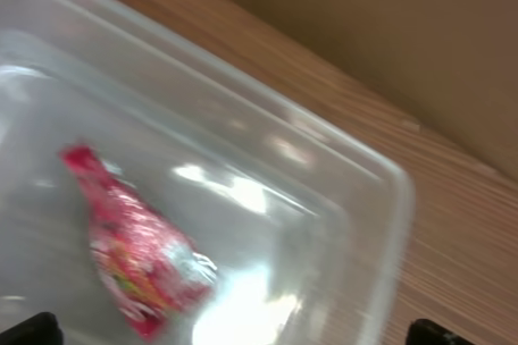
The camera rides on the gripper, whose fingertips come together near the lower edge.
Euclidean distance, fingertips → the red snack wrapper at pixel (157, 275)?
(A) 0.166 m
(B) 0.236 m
(A)

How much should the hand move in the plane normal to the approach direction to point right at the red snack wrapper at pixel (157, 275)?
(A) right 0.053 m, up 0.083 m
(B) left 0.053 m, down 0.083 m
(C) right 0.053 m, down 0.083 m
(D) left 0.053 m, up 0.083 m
(B)

